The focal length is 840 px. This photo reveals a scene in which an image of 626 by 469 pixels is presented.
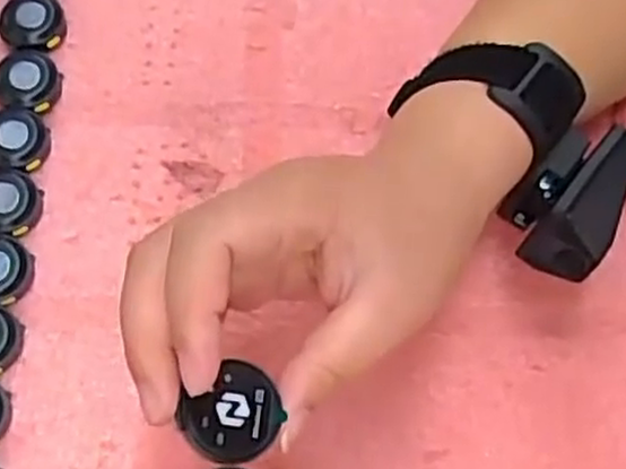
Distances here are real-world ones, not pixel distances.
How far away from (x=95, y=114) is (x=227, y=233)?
191mm

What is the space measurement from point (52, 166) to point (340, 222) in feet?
0.599

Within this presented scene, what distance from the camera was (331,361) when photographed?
0.253 m

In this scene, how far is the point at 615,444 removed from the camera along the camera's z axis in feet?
1.151

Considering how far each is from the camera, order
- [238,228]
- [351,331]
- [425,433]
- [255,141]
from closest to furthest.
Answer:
1. [238,228]
2. [351,331]
3. [425,433]
4. [255,141]

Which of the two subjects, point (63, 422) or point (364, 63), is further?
point (364, 63)

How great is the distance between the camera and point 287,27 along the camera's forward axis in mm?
415

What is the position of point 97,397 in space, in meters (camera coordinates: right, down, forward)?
(-0.089, 0.067, 0.341)

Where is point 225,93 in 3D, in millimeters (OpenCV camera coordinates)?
(-42, -68, 399)

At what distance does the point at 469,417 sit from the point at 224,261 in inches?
6.66

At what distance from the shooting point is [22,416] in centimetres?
33.6

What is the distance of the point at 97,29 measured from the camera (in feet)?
1.337

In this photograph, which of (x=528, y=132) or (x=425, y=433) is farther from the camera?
(x=425, y=433)

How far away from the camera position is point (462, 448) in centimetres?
34.7

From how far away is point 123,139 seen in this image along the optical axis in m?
0.387

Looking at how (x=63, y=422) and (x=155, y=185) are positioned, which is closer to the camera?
(x=63, y=422)

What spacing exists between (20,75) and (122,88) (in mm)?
47

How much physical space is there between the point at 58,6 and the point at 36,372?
0.576 ft

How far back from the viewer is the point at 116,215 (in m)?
0.372

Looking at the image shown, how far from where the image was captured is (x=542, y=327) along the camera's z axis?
1.217 feet

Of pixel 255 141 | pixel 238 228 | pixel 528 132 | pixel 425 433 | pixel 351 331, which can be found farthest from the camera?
pixel 255 141

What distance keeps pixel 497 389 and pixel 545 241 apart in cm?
7.0

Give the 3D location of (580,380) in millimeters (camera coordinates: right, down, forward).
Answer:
(114, 62, 362)
